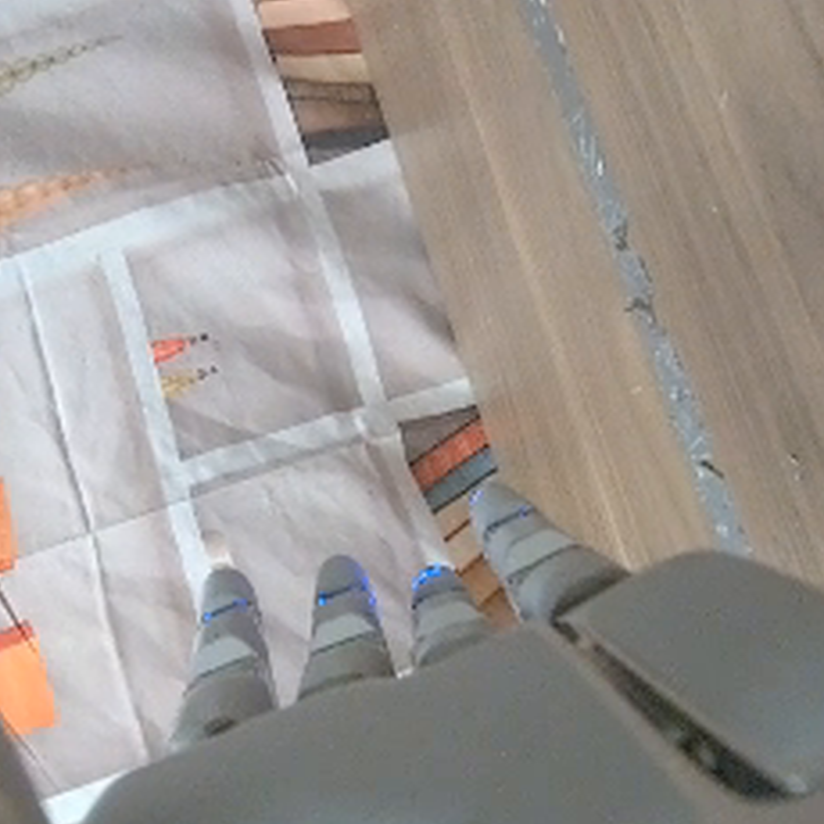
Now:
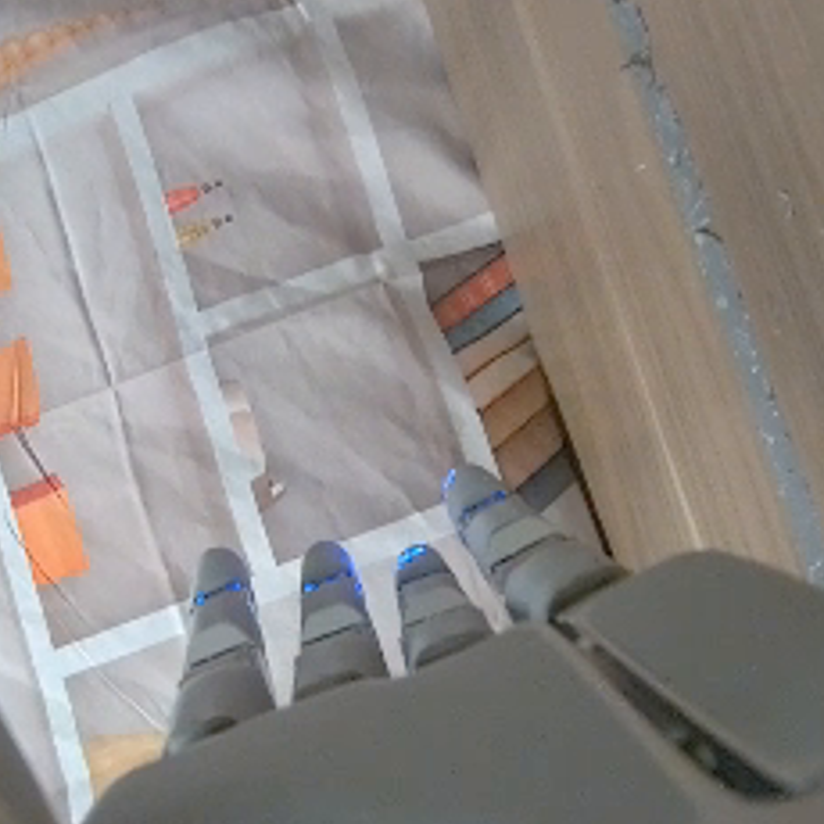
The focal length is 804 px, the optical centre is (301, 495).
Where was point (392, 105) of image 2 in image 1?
[374, 273]
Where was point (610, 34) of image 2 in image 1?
[611, 272]
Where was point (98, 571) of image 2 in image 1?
[68, 724]
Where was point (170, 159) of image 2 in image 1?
[157, 311]
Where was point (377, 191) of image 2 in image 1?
[359, 353]
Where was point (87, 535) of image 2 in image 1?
[58, 686]
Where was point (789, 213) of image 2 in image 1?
[798, 475]
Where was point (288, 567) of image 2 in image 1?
hidden
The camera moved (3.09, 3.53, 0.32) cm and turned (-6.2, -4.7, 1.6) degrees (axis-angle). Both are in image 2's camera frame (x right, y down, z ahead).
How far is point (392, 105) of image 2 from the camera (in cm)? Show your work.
In image 1: (374, 273)
Lens distortion: small, but non-square pixels can throw off triangulation
Depth by eye ≈ 54.3 cm
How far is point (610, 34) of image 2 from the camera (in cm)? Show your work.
In image 1: (611, 272)
Lens distortion: small, but non-square pixels can throw off triangulation
Depth by eye ≈ 28.5 cm
